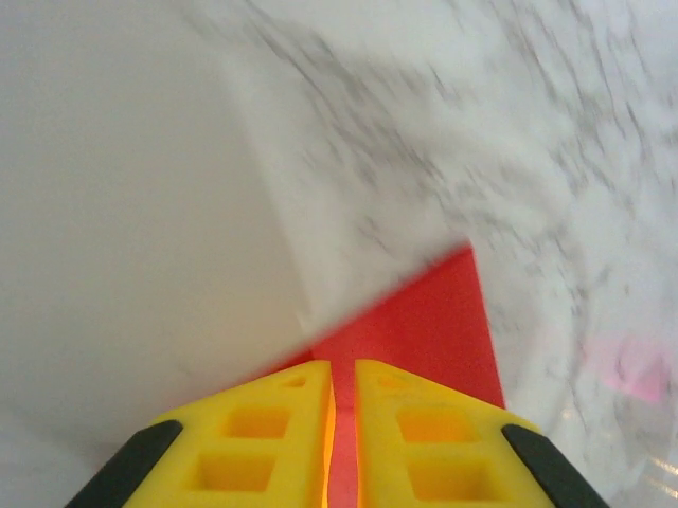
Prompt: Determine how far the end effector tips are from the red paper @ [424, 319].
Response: Looks like 26 mm.

